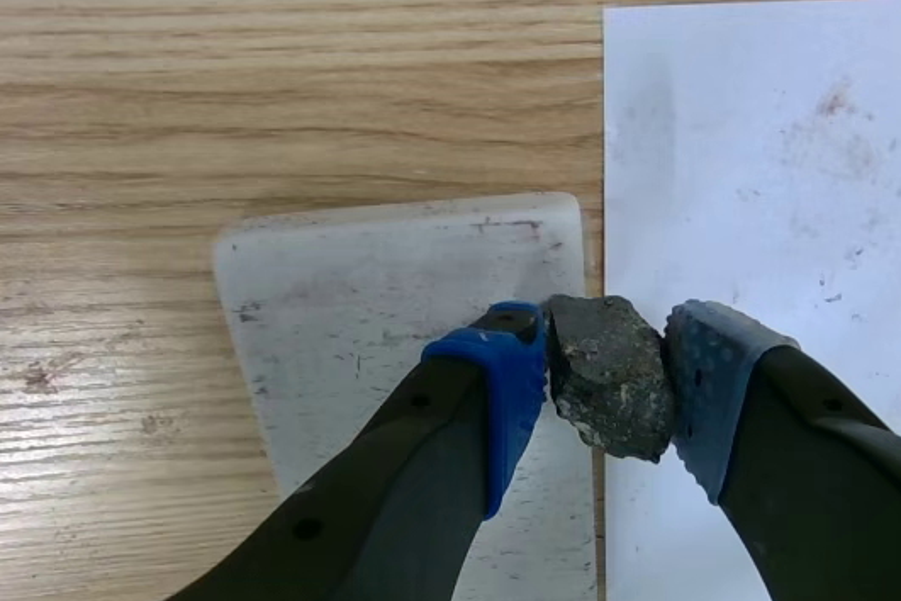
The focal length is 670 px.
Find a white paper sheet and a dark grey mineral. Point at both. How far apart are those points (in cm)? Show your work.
White paper sheet: pixel (857, 172), depth ~ 12.5 cm
Dark grey mineral: pixel (608, 376), depth ~ 12.1 cm
Offset in the image plane ~ 6.1 cm
Depth offset = 12.5 - 12.1 = 0.4 cm
Straight-line distance = sqrt(offset in the image plane**2 + depth offset**2) = sqrt(6.1**2 + 0.4**2) = 6.1 cm
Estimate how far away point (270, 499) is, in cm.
14.2
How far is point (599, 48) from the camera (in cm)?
11.2
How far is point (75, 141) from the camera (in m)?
0.110
